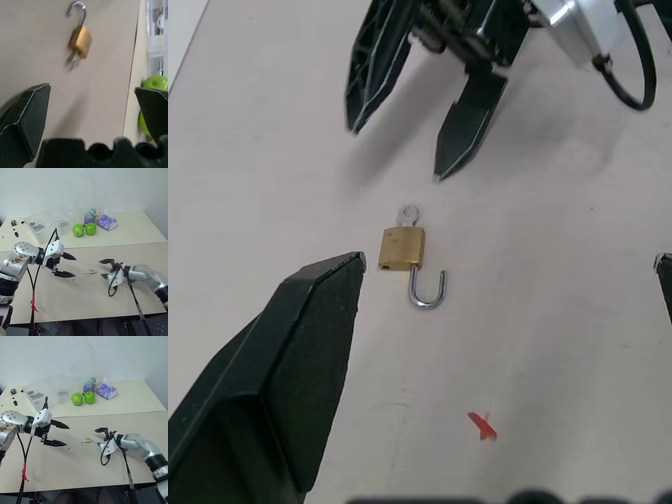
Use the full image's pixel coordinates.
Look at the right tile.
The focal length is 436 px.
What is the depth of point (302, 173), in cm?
26.3
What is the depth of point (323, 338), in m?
0.077
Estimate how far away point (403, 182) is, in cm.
25.8
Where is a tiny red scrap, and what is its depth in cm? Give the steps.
Location: (481, 425)
Edge pixels: (477, 413), (491, 440)
Span in pixels = sqrt((491 - 477)^2 + (440 - 413)^2) = 30 px
Real span: about 1.3 cm
Depth = focal length * real span / span in pixels = 436 * 1.3 / 30 = 18.9 cm
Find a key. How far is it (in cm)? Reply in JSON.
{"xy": [409, 213], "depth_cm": 24.6}
